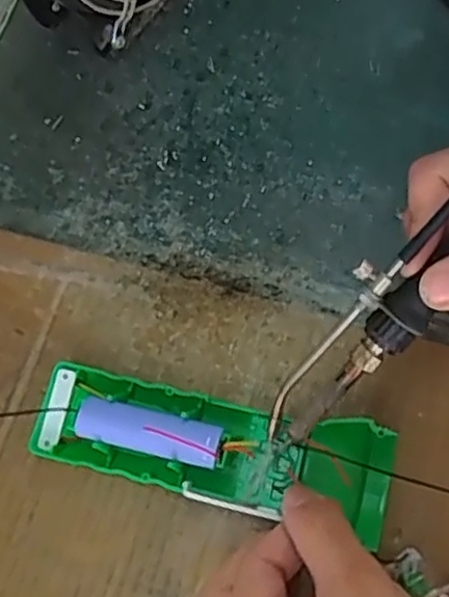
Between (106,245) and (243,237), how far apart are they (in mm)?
71

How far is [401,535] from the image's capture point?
12.13 inches

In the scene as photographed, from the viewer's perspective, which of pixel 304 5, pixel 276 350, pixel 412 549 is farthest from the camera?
pixel 304 5

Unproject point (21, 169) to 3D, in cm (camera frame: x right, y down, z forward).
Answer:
(-11.0, -7.1, 38.5)

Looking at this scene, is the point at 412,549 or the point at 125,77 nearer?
the point at 412,549

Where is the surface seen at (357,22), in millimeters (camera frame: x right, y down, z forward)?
(76, -159, 378)

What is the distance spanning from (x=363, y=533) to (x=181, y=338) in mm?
121

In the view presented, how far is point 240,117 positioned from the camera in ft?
1.235

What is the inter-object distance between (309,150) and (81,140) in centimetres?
12.5

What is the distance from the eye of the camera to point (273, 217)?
1.198 ft

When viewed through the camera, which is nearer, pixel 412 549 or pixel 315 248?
pixel 412 549

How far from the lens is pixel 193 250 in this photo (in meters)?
0.366

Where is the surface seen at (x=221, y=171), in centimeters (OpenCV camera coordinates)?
(-0.2, -6.9, 37.3)

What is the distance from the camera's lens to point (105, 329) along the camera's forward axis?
0.358m

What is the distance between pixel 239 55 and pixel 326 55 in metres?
0.050

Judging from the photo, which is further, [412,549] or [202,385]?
[202,385]

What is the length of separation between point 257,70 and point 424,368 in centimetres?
18.5

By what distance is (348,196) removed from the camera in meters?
0.361

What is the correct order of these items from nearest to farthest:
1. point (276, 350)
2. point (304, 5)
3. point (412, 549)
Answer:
point (412, 549) < point (276, 350) < point (304, 5)

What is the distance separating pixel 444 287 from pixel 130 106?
21.3 cm

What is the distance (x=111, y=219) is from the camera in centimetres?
37.5

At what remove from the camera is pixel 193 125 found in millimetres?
379

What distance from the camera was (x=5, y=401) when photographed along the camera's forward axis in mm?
361
